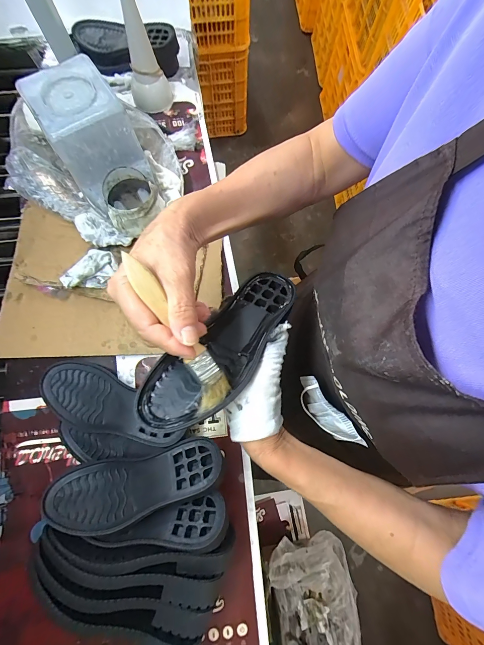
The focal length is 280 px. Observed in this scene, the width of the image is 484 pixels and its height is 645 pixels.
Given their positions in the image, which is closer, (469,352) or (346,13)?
(469,352)

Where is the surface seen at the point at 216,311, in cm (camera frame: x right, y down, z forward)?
(-2.7, -1.2, 29.9)

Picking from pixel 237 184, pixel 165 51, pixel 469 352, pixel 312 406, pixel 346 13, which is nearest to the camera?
pixel 469 352

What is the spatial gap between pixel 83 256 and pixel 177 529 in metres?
0.371

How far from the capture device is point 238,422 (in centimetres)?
26.8

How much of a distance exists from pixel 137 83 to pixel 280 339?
0.534 meters

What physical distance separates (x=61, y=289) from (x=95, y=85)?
0.263 metres

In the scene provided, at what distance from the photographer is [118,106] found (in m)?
0.335

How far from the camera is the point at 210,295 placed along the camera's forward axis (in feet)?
1.353

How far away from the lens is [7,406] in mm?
386

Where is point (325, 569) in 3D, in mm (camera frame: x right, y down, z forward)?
(239, 708, 809)

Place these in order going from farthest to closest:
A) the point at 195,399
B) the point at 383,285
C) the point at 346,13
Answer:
the point at 346,13, the point at 195,399, the point at 383,285

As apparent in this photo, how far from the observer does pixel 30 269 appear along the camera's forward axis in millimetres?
410

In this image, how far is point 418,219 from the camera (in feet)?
0.605

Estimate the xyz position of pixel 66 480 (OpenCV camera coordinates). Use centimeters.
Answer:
(-21.1, 19.0, 34.0)

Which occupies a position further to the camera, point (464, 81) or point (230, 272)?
point (230, 272)

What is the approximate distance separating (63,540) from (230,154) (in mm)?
1596

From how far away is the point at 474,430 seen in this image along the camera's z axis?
0.515 ft

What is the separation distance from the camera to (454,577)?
0.189m

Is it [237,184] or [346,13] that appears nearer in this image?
[237,184]

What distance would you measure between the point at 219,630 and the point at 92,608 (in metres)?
0.156

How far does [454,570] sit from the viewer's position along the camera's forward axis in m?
0.193

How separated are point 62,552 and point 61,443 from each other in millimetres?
128
